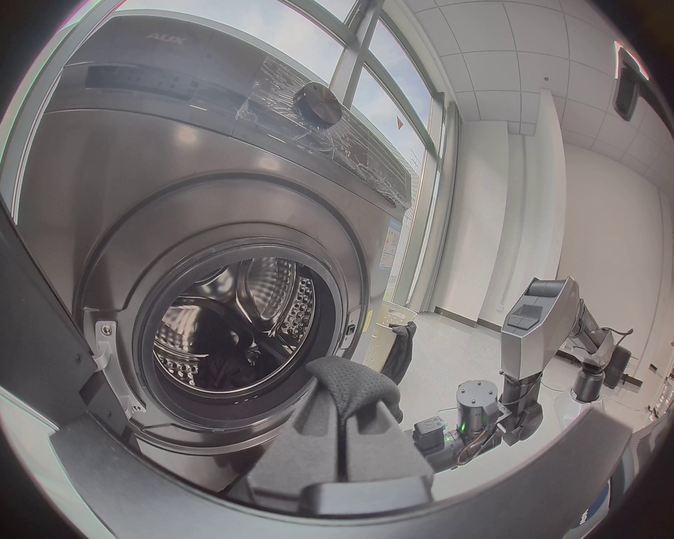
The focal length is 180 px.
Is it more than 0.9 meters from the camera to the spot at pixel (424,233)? yep
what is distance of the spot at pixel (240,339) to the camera 0.506 meters
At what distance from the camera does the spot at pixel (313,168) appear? 0.202 meters
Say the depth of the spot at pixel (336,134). 0.207 meters
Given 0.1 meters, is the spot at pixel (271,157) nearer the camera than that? nope
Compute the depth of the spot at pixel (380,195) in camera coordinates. 0.308 meters
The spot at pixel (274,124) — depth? 0.151 meters
